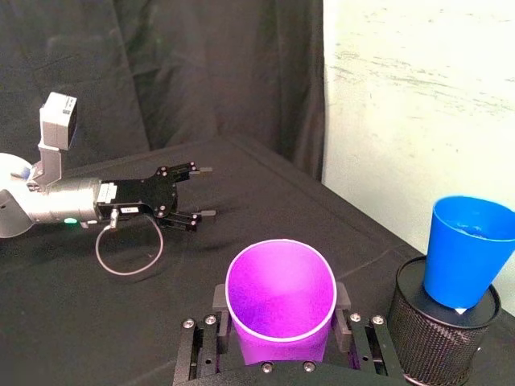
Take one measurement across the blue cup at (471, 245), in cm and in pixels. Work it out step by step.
Real size ~ 9.7 cm
Edges: (463, 311), (477, 198)
Size in pixels = sqrt((477 - 463)**2 + (311 - 198)**2) = 114 px
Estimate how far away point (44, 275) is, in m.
0.456
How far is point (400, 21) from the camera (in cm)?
68.4
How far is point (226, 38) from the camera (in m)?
0.787
